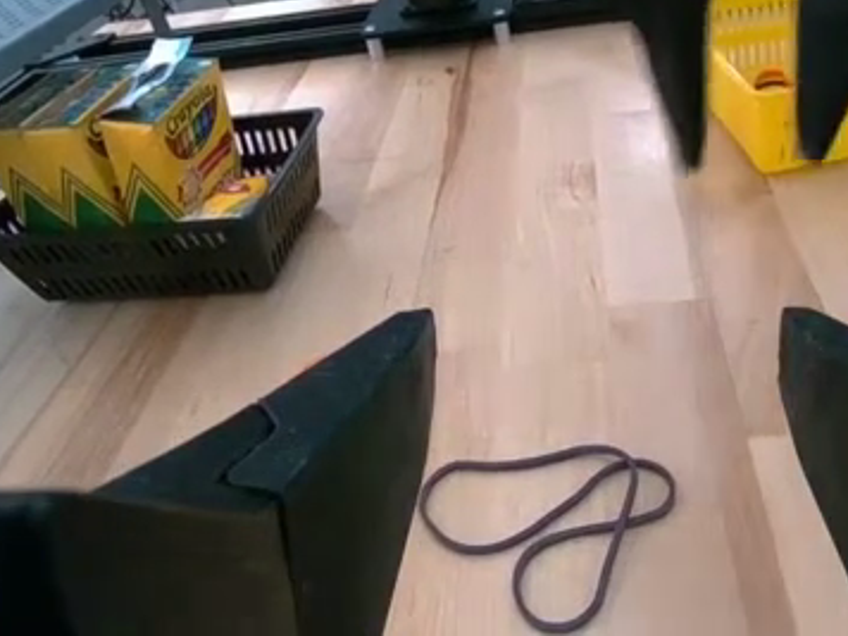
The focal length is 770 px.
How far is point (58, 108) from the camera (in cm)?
36.7
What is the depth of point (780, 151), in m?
0.411
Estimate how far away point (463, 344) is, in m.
0.341
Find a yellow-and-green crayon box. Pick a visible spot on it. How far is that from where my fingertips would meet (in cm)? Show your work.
Where the fingertips would meet: at (613, 349), depth: about 11.0 cm
Yellow-and-green crayon box: at (167, 127), depth: about 35.7 cm
Forward = object depth - fingertip depth = 35.7 - 11.0 = 24.7 cm
Right of the fingertips: about -18.4 cm
Down from the fingertips: about -5.9 cm
Total distance = sqrt(forward^2 + right^2 + down^2) = sqrt(24.7^2 + (-18.4)^2 + (-5.9)^2) = 31.4 cm
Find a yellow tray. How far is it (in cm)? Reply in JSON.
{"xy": [756, 8], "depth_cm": 51.2}
